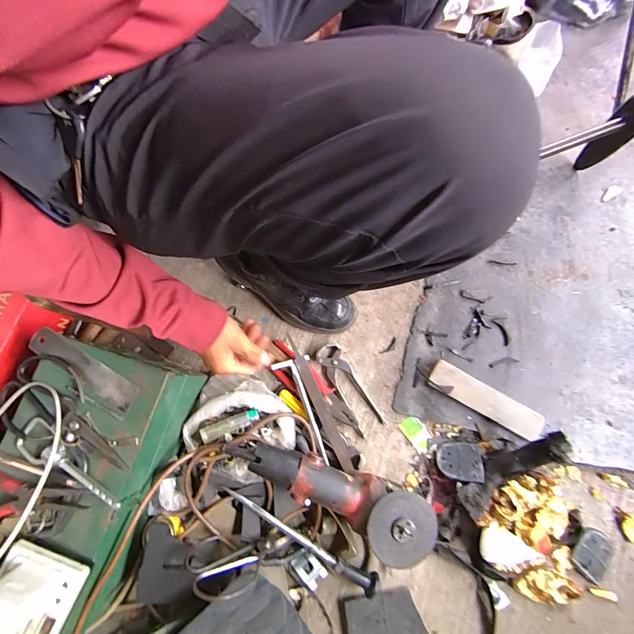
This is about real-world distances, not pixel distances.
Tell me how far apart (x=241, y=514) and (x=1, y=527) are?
0.27m

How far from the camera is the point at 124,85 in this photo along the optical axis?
233 mm

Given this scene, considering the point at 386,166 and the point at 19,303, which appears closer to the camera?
the point at 386,166

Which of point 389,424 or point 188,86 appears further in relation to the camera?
point 389,424

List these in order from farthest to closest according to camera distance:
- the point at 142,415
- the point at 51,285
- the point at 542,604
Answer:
the point at 542,604
the point at 142,415
the point at 51,285

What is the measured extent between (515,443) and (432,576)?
0.761 ft

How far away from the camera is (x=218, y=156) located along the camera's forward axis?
201 mm

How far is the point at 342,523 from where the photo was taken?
0.49 m

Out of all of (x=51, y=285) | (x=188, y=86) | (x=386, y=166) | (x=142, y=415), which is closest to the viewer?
(x=386, y=166)

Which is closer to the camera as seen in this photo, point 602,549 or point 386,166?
point 386,166

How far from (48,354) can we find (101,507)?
7.79 inches

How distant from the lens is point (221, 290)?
2.005ft

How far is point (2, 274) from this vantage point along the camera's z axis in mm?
269

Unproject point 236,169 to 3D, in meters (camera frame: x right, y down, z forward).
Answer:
(-0.048, -0.089, 0.199)

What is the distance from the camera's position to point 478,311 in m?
0.56

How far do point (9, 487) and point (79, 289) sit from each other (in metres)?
0.26

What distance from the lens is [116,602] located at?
43.7cm

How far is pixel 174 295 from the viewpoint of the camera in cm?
38.4

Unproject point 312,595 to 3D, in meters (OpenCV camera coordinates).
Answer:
(-0.006, 0.400, 0.473)

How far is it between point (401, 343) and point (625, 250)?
43.0 centimetres

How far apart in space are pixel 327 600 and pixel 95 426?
15.84 inches

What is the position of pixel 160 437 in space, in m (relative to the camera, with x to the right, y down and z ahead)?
(-0.213, 0.164, 0.450)

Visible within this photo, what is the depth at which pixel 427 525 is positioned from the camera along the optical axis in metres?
0.43
